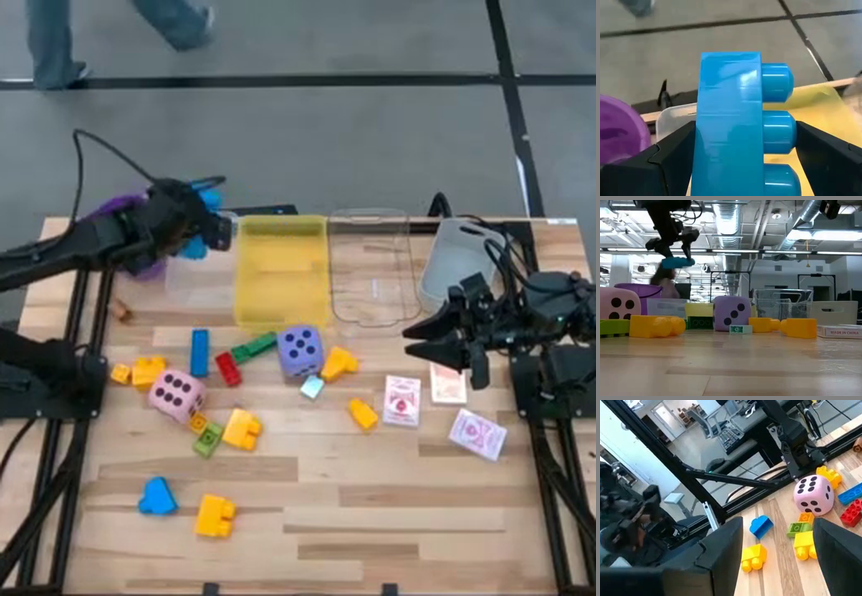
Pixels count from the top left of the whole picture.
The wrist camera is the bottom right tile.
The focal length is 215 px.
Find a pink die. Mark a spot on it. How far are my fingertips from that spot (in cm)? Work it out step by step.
Where the fingertips would meet: at (780, 525), depth ≈ 10.9 cm
Pink die: at (814, 493), depth ≈ 50.9 cm
Forward = object depth - fingertip depth = 50.9 - 10.9 = 40.0 cm
Right of the fingertips ≈ 12.0 cm
Down from the fingertips ≈ -0.8 cm
Total distance = sqrt(forward^2 + right^2 + down^2) = sqrt(40.0^2 + 12.0^2 + (-0.8)^2) = 41.8 cm
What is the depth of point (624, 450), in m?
3.73
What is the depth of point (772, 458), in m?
1.14
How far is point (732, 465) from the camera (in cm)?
108.2
